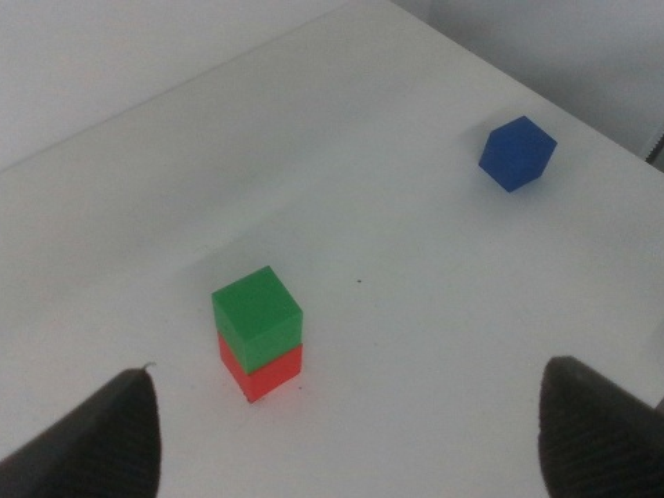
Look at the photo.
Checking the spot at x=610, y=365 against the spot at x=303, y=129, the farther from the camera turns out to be the spot at x=303, y=129.
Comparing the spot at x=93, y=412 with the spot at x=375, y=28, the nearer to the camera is the spot at x=93, y=412.
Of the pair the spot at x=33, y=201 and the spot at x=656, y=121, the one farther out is the spot at x=656, y=121.
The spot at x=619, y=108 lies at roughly 82 cm from the camera.
